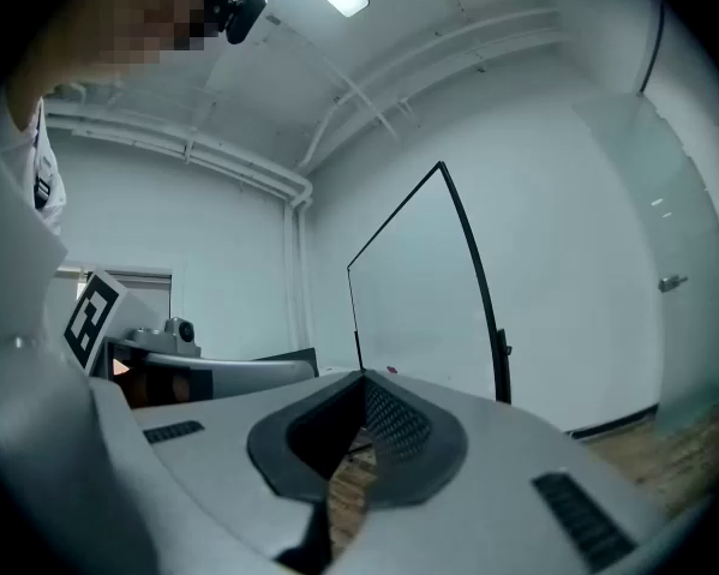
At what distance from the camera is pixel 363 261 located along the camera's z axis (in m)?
1.259

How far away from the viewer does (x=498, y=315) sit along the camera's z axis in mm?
1084

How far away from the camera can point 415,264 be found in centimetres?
71.9

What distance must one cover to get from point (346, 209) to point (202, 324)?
179.8cm

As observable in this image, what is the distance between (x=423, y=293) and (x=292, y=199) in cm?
195.9

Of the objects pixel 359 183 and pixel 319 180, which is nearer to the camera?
pixel 359 183

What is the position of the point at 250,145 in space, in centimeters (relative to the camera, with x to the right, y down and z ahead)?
(-125.5, -161.9, 157.4)

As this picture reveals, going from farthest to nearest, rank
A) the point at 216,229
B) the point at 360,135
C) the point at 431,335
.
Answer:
1. the point at 360,135
2. the point at 216,229
3. the point at 431,335

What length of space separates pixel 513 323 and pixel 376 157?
2.013 metres

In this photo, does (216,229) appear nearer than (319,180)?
Yes

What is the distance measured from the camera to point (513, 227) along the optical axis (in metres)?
1.009

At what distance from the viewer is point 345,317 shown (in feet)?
6.221

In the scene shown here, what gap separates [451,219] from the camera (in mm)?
513

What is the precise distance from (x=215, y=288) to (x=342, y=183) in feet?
5.832

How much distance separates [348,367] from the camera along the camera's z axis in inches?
71.65

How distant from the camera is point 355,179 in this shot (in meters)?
1.891

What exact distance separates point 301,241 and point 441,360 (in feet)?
6.443

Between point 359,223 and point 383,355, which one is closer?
point 383,355

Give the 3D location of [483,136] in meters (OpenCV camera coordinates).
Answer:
(1.025, -1.255, 1.059)

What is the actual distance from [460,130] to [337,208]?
4.945 ft

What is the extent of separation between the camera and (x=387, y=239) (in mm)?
917

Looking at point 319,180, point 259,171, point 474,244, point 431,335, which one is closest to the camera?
point 474,244

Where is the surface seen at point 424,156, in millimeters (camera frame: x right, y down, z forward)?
(596, -1207, 1404)
